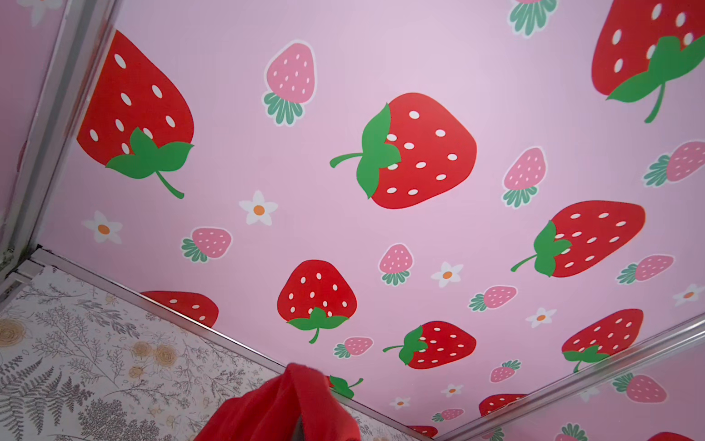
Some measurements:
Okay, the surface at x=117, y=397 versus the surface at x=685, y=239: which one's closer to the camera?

Of the surface at x=117, y=397 and the surface at x=685, y=239, the one in front from the camera's view is the surface at x=117, y=397.

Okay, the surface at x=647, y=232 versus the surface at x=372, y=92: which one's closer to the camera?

Of the surface at x=647, y=232 and the surface at x=372, y=92, the one in front from the camera's view is the surface at x=372, y=92.

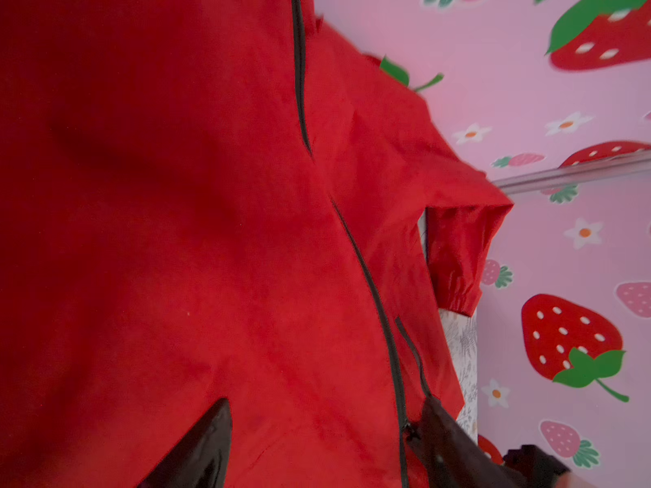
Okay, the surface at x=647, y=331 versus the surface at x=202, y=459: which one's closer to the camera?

Of the surface at x=647, y=331 and the surface at x=202, y=459, the one in front from the camera's view is the surface at x=202, y=459.

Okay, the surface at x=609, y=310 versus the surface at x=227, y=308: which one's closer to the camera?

Of the surface at x=609, y=310 and the surface at x=227, y=308, the one in front from the camera's view is the surface at x=227, y=308.

